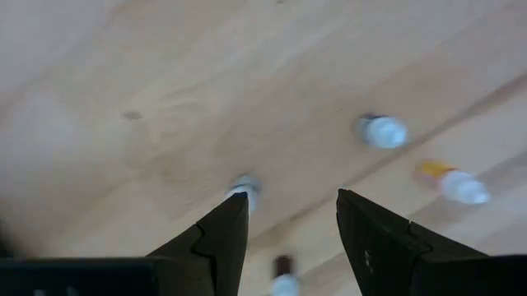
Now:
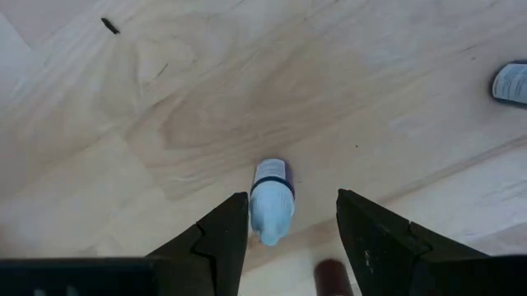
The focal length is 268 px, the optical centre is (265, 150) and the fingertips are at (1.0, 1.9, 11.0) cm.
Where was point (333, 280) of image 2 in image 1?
[285, 272]
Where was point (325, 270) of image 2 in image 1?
[277, 264]
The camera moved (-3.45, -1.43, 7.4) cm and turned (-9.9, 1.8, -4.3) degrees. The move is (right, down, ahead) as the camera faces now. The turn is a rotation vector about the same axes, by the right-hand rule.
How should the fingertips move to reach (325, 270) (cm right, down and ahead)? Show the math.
Same point in image 1: (277, 264)
Lens distortion: small
With the camera's turn undone = (277, 264) rotated by (9.9, -1.8, 4.3) degrees = (262, 213)
Shift in x = 262 − 325 = -63 px
Pixels from centre = 262 − 265 = -3 px
Depth = (focal length × move right − pixels from centre × move ahead) ÷ shift = (268 × (-3.45) − (-3) × 7.4) ÷ (-63) = (-924.6 − (-22.2)) ÷ (-63) = -902.4 ÷ (-63) = 14.3 cm
Right of the camera = (x − centre x) × depth ÷ focal length = (325 − 265) × 14.3 ÷ 268 = 3.2 cm
Down from the camera = (y − centre y) × depth ÷ focal length = (270 − 150) × 14.3 ÷ 268 = 6.4 cm
From the fingertips = (right, down, depth) − fingertips = (3.2, 6.4, 14.3) − (1.0, 1.9, 11.0) = (2.2, 4.5, 3.3) cm
Between the fingers? no
